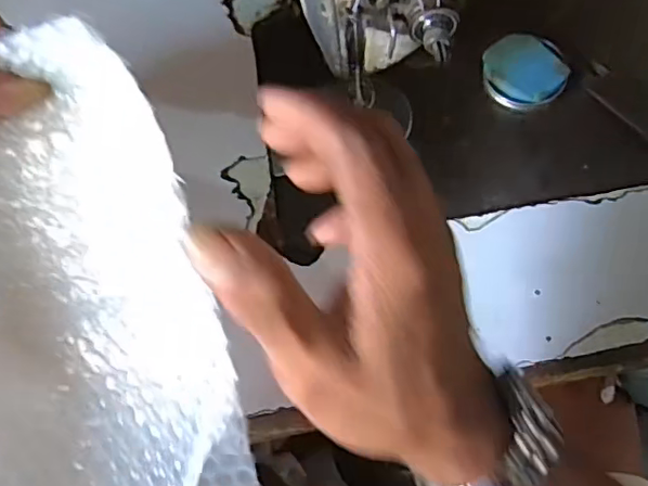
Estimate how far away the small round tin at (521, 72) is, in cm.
41.5
